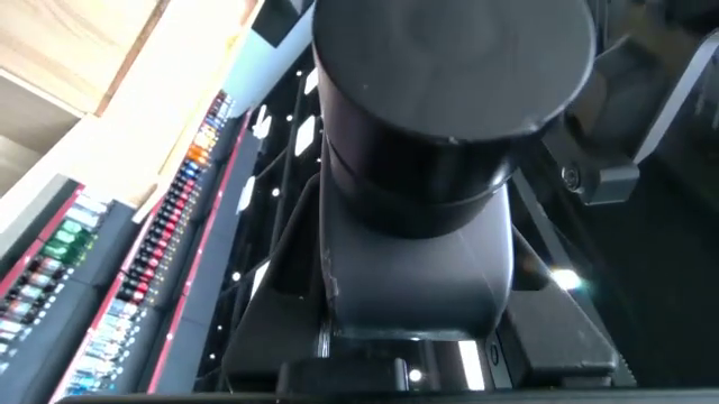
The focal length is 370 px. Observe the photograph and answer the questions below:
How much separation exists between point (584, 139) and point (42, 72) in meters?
0.89

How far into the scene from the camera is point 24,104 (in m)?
0.71

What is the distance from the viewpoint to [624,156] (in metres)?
0.23

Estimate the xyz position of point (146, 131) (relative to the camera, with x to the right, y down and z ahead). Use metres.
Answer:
(-0.566, -0.190, 0.976)

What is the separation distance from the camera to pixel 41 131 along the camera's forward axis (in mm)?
747

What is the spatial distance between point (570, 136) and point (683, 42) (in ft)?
0.24

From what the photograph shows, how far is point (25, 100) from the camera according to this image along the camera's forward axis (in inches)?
27.67

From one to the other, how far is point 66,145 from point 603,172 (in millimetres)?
776

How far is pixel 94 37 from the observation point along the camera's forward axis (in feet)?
2.12

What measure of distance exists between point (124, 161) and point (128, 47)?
0.28m

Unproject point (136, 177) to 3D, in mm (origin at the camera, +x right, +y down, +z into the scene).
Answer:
(-527, -58, 867)

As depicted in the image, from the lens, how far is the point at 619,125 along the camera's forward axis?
22.5 cm

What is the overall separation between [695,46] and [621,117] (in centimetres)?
4.7

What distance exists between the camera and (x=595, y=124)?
23.4 cm

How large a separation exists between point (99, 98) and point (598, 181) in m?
0.85

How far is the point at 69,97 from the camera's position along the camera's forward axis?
0.71m

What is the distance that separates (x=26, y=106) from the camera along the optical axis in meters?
0.71

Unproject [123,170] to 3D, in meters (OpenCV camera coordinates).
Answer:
(-0.549, -0.076, 0.850)
